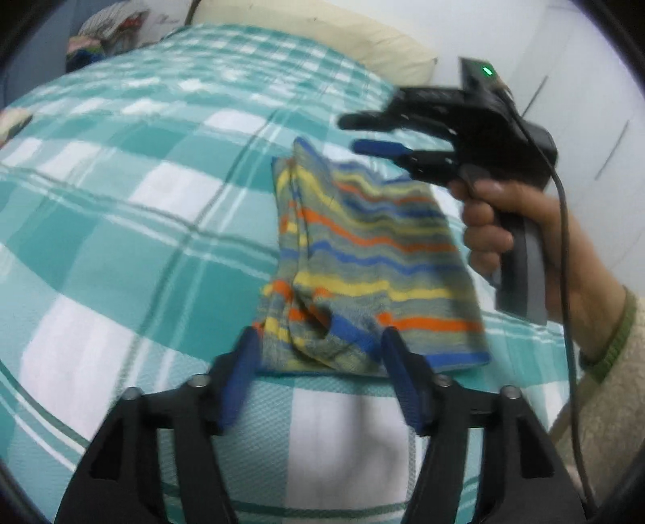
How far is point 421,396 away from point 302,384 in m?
0.08

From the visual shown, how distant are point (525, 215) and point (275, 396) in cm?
19.2

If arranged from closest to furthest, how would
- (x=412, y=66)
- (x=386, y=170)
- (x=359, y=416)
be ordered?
1. (x=359, y=416)
2. (x=386, y=170)
3. (x=412, y=66)

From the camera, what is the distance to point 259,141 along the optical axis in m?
0.28

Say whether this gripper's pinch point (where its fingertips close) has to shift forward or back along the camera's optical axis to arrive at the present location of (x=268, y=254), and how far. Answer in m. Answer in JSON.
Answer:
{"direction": "forward", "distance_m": 0.053}

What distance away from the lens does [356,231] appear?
21.4 centimetres

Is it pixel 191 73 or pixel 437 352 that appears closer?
pixel 437 352

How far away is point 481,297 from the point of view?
25.1cm

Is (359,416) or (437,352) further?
(437,352)

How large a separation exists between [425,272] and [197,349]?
0.626ft

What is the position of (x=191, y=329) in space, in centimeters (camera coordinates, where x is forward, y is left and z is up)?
(12.8, 7.4, -3.5)

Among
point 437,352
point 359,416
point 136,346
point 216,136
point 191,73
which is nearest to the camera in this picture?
point 136,346

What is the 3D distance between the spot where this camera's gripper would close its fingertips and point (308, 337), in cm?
1.0

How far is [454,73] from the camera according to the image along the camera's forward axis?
3.920ft

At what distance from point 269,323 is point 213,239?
8.0cm

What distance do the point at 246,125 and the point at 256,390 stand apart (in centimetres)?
32.8

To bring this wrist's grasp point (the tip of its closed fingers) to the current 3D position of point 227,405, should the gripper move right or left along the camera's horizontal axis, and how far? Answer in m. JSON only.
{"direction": "left", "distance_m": 0.030}

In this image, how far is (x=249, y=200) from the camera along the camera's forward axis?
214mm

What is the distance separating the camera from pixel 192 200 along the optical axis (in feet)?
0.62

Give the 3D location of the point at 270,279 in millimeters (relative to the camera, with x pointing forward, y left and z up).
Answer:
(169, 34, -8)

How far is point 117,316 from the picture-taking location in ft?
0.36

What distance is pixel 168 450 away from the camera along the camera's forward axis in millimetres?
81

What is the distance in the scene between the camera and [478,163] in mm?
134

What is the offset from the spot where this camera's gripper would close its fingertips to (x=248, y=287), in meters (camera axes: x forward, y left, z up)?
(0.030, 0.047, 0.022)

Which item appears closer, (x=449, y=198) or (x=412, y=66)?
(x=449, y=198)

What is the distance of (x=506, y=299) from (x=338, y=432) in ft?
0.43

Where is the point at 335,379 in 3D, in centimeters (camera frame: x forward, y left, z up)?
(14.1, -1.0, -6.8)
